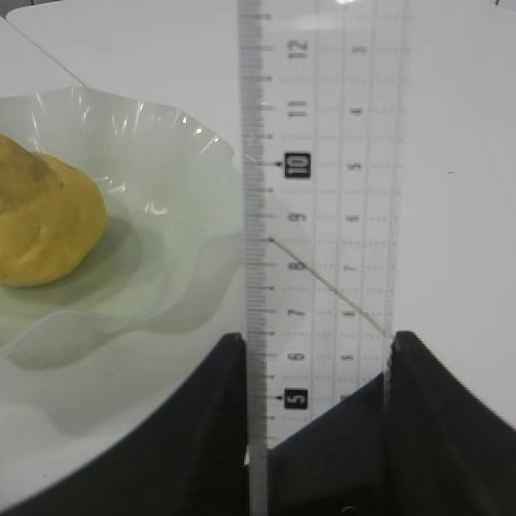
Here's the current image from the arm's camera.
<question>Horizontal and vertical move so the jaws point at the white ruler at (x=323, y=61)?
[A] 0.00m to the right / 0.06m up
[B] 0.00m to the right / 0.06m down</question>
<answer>A</answer>
